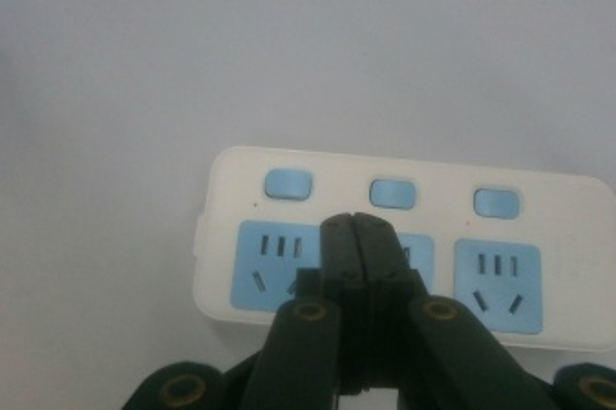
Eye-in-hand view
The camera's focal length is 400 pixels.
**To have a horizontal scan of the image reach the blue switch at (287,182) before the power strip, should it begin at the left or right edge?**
Left

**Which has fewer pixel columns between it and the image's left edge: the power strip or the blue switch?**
The blue switch

